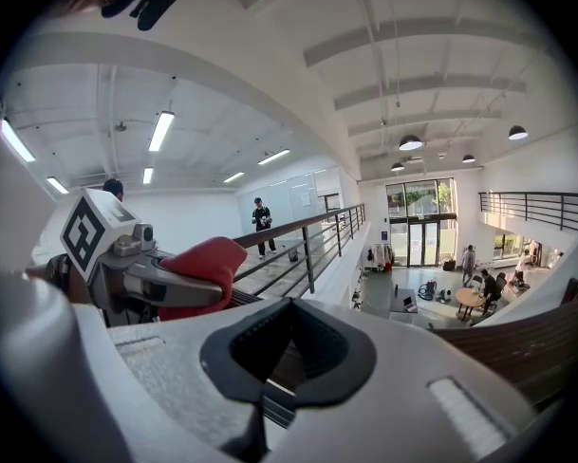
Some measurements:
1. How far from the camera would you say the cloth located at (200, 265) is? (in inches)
6 inches
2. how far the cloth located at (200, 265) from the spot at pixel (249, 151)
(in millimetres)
5537 millimetres
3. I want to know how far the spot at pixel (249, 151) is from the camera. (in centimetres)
466 centimetres
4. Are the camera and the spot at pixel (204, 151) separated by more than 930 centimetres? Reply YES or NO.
NO
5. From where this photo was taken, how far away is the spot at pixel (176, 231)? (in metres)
4.89 metres
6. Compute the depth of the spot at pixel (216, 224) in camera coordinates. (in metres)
6.15 metres
